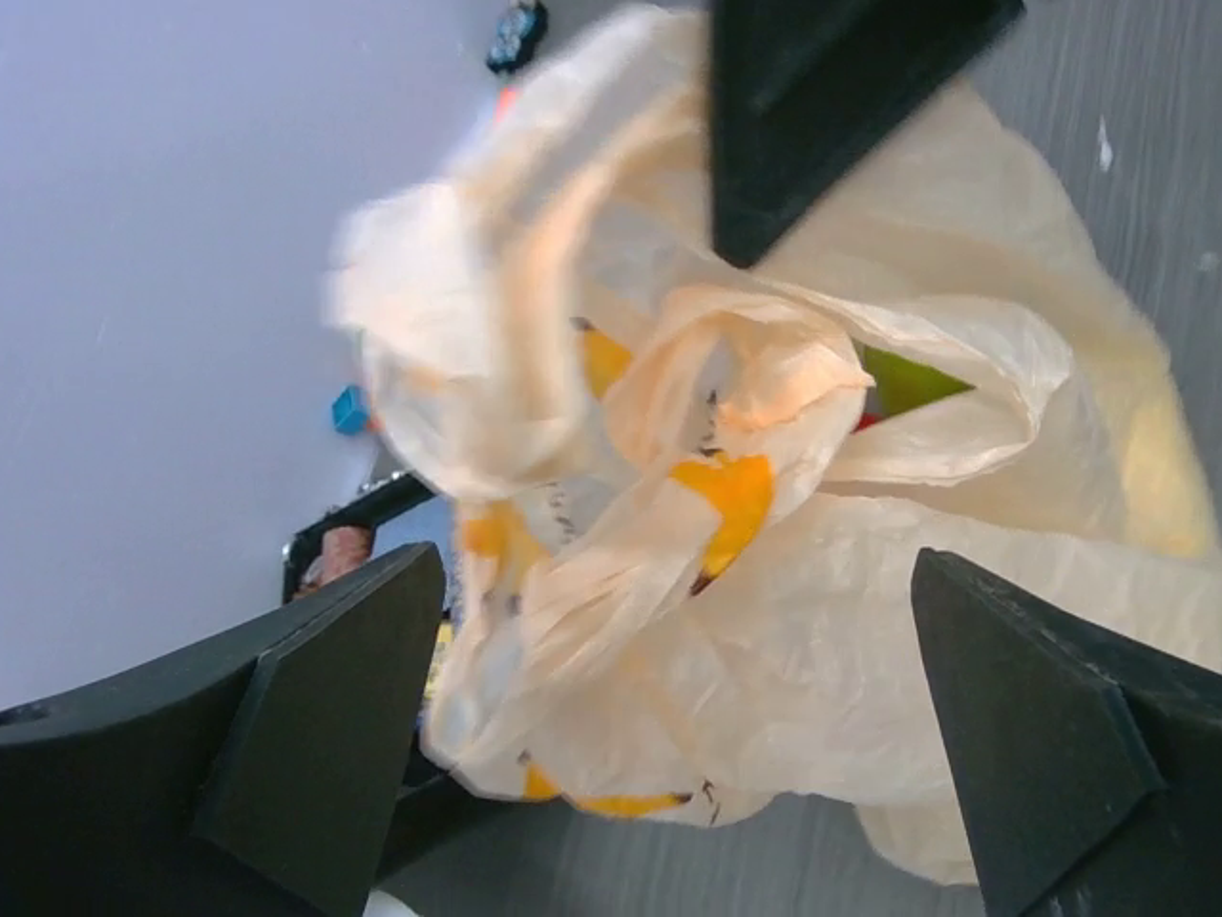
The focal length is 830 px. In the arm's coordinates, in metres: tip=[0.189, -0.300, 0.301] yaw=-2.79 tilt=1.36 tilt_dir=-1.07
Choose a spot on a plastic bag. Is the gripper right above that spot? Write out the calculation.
Plastic bag: pixel (705, 725)
Where the gripper would land: (673, 562)
Gap right in the image ≈ -0.034 m (as if seen from straight overhead; perspective puts the point's pixel right of the landing spot)
Gap up in the image ≈ -0.020 m
Image right, in the arm's axes = (cos(yaw), sin(yaw)) = (cos(-2.79), sin(-2.79)) = (-0.939, -0.344)
Image up, in the arm's axes = (-sin(yaw), cos(yaw)) = (0.344, -0.939)
Move = gap right * image right + gap up * image up = -0.034 * (-0.939, -0.344) + (-0.020) * (0.344, -0.939) = (0.025, 0.030) m
Target = tip + move = (0.189, -0.300) + (0.025, 0.030) = (0.214, -0.270) m
Length of the move = sqrt(0.025^2 + 0.030^2) = 0.039 m
Lined up (within 0.02 m)? 0.039 >= 0.02, so no
